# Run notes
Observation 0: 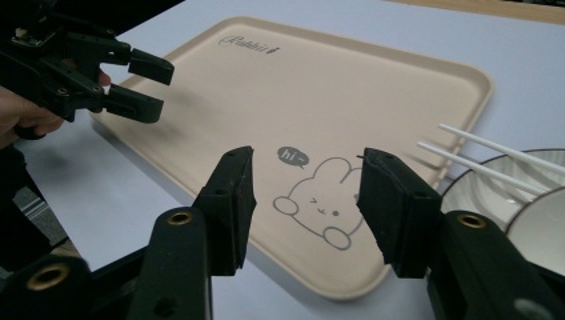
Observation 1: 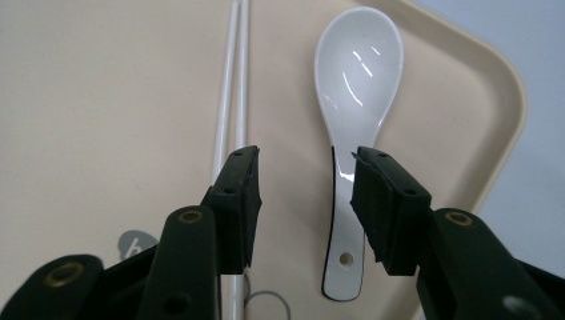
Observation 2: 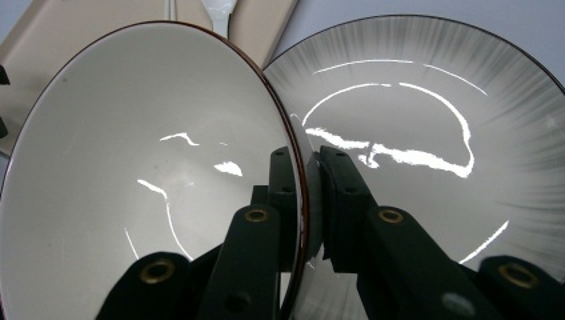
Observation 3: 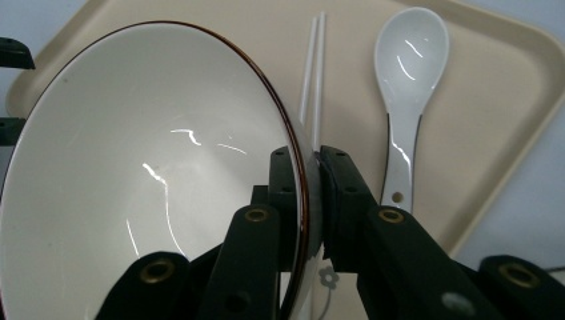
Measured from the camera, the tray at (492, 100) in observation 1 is 149 millimeters away.
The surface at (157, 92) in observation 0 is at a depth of 365 millimeters.
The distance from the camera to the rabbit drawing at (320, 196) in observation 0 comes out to 227 millimeters.
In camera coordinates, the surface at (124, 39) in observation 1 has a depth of 160 millimeters.
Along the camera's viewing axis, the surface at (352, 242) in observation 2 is 79 millimeters out.
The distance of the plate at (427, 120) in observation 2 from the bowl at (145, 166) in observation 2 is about 173 millimeters.
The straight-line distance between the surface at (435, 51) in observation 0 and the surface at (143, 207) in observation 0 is 347 millimeters.
